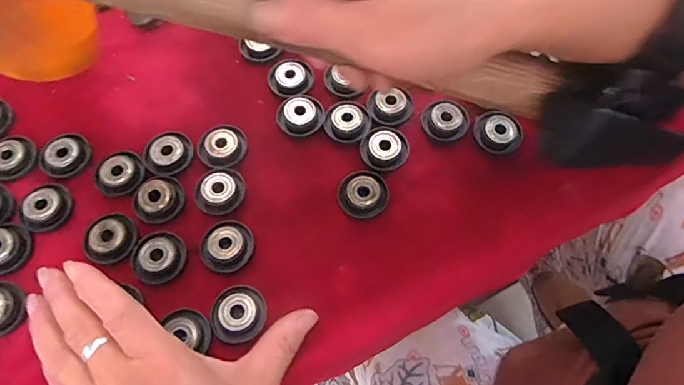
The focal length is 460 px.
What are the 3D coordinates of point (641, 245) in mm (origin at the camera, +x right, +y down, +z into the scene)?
(306, 54, 454)

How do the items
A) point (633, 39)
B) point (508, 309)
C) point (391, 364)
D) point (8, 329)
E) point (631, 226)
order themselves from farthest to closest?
1. point (508, 309)
2. point (631, 226)
3. point (391, 364)
4. point (8, 329)
5. point (633, 39)

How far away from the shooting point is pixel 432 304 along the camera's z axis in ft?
0.958

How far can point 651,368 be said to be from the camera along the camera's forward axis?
0.231 metres

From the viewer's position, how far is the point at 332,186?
31.0 centimetres

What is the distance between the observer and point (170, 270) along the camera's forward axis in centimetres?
29.0

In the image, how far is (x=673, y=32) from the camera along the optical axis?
17.9 cm

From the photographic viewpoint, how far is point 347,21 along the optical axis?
0.172 m

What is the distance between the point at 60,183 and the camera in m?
0.319

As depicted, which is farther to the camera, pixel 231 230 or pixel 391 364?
pixel 391 364

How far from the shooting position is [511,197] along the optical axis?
12.01 inches

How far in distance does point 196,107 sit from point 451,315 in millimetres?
291

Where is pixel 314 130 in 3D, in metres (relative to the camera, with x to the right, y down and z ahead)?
(-0.019, -0.044, 0.326)

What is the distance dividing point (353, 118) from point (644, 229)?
34.1 centimetres

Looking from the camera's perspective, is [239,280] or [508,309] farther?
[508,309]

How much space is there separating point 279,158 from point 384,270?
10.6 centimetres

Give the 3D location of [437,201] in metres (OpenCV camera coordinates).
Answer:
(0.064, 0.006, 0.305)

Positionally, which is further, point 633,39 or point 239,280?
point 239,280

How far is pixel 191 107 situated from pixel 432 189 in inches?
7.32

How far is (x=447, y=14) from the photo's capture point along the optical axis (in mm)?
162

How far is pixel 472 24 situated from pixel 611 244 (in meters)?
0.421

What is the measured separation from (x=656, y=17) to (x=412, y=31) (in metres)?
0.100

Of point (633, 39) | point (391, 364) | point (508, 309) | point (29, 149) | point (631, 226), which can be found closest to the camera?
point (633, 39)
